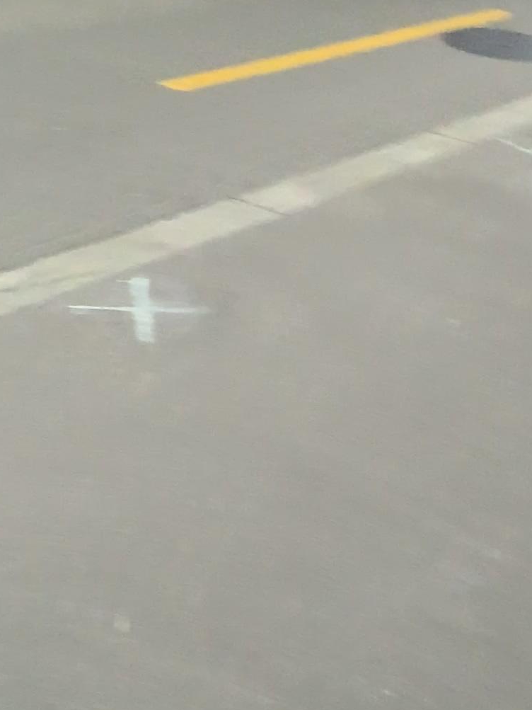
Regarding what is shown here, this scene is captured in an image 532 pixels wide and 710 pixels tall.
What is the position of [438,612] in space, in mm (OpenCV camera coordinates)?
(317, 473, 2046)

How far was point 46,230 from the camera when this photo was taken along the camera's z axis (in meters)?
3.86

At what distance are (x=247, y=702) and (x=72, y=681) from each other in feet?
0.96

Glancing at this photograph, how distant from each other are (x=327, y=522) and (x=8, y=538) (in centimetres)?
63

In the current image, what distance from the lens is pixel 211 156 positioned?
469 centimetres

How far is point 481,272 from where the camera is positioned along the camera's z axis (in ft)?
11.4

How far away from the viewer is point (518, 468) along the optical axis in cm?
248

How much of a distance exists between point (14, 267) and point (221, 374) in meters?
1.00

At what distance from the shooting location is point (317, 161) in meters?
4.67

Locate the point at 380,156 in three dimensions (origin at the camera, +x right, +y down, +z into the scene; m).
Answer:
(0.48, -0.84, 4.73)

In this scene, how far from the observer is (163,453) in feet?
8.22

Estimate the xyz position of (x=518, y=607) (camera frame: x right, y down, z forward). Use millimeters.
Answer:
(470, 470, 2067)

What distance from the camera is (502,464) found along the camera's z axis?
2502 millimetres

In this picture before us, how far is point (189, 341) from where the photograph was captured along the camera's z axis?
3.00 meters

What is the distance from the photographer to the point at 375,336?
306cm
